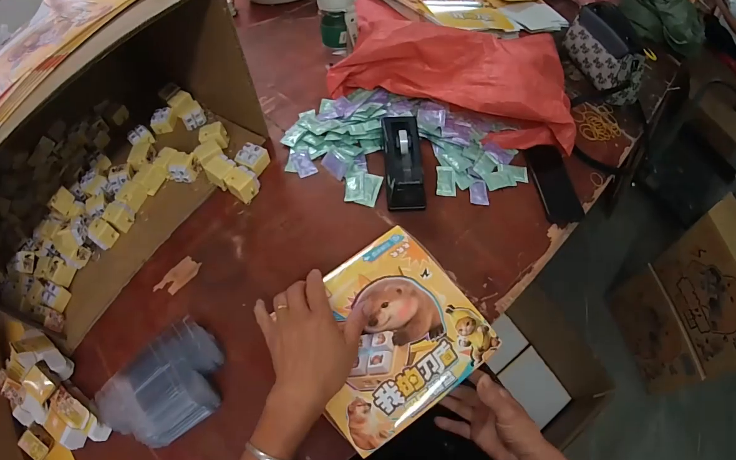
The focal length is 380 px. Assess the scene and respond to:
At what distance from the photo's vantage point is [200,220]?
0.596m

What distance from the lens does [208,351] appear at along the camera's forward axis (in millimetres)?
452

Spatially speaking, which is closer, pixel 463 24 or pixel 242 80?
pixel 242 80

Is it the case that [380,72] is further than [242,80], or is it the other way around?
[380,72]

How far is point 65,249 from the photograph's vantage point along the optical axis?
0.503 metres

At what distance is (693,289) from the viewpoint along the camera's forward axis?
0.728 metres

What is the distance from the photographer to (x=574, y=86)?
2.490 feet

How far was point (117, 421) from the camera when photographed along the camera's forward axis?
0.396 metres

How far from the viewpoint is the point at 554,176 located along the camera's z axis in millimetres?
626

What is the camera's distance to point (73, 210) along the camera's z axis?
559mm

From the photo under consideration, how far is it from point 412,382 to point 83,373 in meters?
0.528

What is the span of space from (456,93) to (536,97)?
5.39 inches

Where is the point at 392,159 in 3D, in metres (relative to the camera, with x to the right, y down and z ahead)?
(0.038, -0.108, 0.580)

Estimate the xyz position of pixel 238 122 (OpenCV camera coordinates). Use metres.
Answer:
(-0.233, -0.204, 0.660)

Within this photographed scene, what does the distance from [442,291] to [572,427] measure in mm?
542

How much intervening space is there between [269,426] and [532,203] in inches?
20.37

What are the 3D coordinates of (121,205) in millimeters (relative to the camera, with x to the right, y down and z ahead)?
(-419, -54, 559)

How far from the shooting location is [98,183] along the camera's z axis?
0.585 m

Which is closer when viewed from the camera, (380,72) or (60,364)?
(60,364)

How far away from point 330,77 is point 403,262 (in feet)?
1.386

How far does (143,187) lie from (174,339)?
0.984 ft
